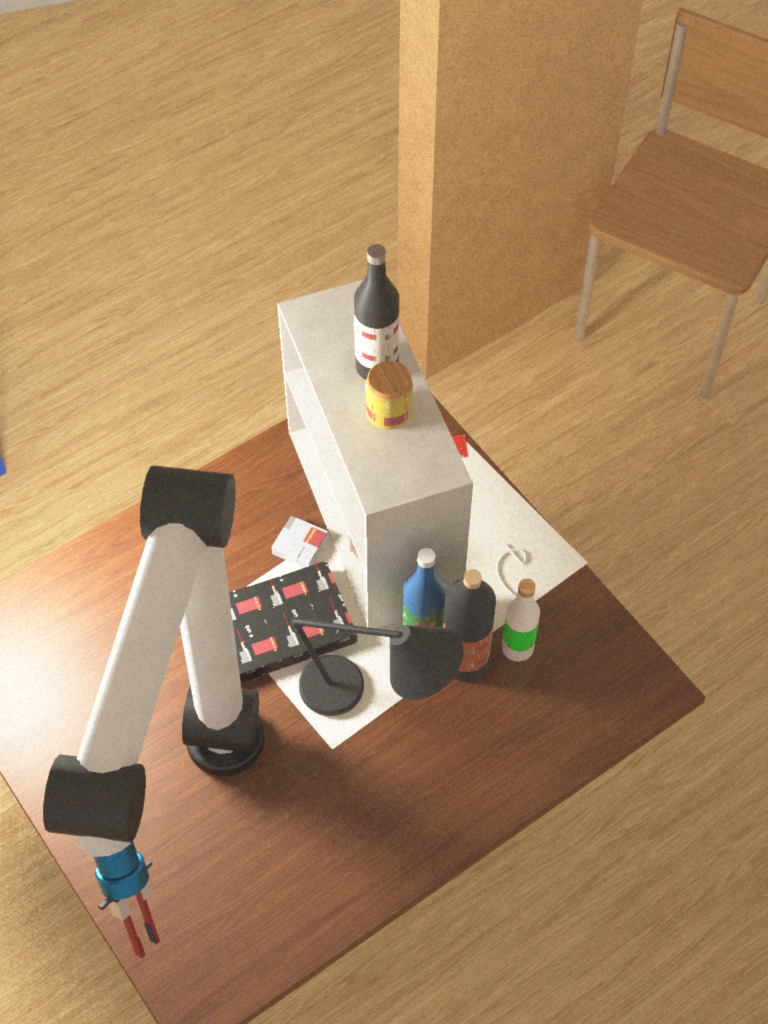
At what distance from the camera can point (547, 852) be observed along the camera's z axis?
3.642 meters

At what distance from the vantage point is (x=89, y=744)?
2192mm

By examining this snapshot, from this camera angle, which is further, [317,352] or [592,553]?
[592,553]

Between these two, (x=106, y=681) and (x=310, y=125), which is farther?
(x=310, y=125)

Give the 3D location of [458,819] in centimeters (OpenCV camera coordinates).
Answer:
(13.0, 53.8, 280.4)

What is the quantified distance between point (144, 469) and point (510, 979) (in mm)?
1612

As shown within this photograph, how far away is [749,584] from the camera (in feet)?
13.171

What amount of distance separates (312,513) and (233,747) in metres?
0.561

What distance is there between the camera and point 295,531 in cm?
308.5

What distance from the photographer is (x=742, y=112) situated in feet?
13.200

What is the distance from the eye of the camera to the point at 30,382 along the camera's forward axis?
171.27 inches

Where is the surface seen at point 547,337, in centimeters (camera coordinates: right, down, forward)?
(45.3, -48.3, 443.2)

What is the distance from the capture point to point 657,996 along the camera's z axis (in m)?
3.470

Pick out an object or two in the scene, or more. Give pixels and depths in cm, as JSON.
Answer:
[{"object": "book", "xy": [274, 614], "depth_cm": 298.0}]

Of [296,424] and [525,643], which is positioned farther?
[296,424]

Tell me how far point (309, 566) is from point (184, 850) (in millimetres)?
586

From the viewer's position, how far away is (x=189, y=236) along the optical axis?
462.9 cm

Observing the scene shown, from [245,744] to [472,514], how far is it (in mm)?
685
